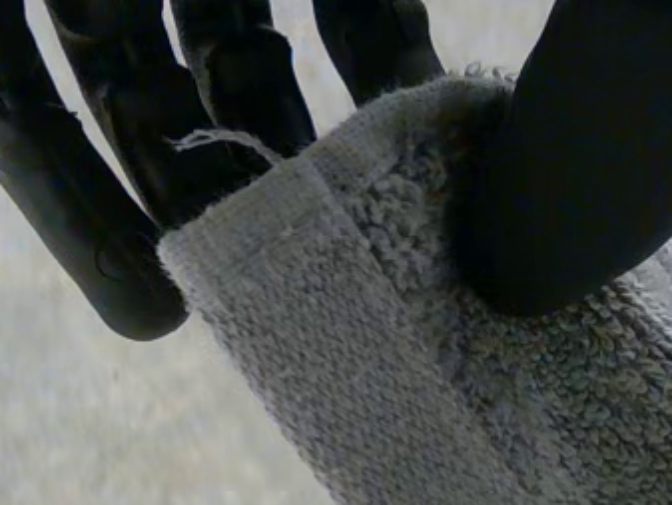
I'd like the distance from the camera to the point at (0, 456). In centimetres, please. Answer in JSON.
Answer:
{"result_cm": 61.2}
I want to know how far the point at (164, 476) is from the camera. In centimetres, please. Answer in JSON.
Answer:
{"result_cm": 65.6}
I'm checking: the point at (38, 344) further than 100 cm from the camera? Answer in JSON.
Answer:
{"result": false}
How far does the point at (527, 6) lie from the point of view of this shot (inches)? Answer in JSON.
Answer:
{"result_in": 34.0}
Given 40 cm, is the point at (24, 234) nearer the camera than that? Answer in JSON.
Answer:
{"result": false}
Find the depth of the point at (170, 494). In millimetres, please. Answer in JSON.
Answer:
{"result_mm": 655}
